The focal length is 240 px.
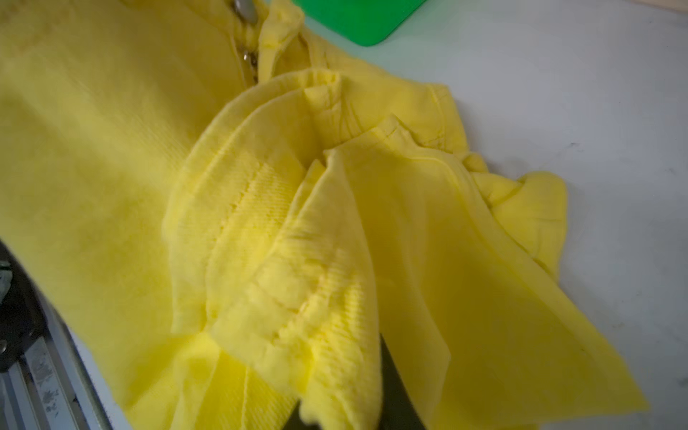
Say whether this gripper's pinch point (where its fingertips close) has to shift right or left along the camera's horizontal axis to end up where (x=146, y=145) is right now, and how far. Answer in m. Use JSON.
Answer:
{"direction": "left", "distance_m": 0.059}

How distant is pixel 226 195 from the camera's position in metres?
0.065

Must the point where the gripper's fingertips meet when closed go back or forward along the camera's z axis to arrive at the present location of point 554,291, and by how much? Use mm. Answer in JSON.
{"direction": "forward", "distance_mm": 68}

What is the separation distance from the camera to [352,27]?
0.331 metres

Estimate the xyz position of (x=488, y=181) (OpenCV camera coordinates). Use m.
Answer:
(0.105, -0.020, 0.187)

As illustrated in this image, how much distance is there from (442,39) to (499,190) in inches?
10.27

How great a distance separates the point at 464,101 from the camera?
0.959 ft

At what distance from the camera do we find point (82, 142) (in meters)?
0.071

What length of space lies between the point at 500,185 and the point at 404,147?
0.254 feet

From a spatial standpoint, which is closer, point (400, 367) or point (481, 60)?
point (400, 367)

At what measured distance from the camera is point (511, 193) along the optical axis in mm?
181

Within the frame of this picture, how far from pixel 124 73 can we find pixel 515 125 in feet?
1.060

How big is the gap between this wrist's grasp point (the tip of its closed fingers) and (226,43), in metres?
0.127

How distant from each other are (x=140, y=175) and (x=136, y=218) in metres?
0.016

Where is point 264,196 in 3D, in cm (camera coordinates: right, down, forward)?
(-2.4, -0.3, 6.6)

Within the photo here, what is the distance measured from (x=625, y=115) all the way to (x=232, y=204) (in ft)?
1.266

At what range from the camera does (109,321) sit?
0.339 ft

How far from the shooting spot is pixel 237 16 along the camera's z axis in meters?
0.103

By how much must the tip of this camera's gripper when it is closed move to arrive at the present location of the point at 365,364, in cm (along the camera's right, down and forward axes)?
(0.4, -1.5, -3.5)

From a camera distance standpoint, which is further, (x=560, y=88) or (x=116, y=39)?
(x=560, y=88)

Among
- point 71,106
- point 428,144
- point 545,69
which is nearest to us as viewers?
point 71,106

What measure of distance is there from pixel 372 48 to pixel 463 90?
5.67 inches

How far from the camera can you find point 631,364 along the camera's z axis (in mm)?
180

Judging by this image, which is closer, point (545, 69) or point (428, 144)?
point (428, 144)

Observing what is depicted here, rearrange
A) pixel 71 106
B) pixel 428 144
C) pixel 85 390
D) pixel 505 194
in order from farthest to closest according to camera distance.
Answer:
pixel 85 390
pixel 428 144
pixel 505 194
pixel 71 106

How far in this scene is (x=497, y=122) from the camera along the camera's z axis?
27.5 cm

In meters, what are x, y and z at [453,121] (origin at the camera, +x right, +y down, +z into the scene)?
(0.088, -0.071, 0.210)
